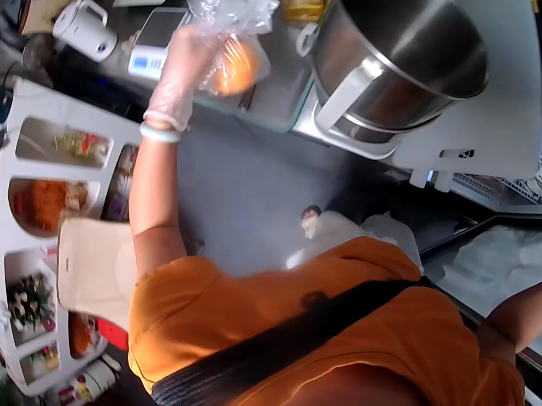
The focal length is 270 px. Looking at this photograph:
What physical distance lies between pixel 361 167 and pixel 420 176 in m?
0.822

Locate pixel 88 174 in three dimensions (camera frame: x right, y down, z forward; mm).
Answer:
(-997, -129, 1208)

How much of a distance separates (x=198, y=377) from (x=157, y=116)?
0.276m

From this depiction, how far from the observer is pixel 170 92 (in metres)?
0.282

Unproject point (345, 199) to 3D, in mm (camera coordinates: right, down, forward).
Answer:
(412, -18, 1452)

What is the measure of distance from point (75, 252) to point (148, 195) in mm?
1072

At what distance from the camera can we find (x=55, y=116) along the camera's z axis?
705 millimetres

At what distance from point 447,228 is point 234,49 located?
1488mm

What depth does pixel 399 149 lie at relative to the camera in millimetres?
546

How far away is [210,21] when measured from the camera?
0.756ft

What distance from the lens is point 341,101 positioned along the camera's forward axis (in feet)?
0.854

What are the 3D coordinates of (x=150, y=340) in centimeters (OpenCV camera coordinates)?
(-9.0, 10.4, 16.5)

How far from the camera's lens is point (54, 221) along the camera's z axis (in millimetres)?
994

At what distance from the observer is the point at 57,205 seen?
3.282 ft

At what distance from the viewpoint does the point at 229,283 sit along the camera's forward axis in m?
0.239

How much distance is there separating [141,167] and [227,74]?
171 millimetres

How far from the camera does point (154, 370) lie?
0.503ft
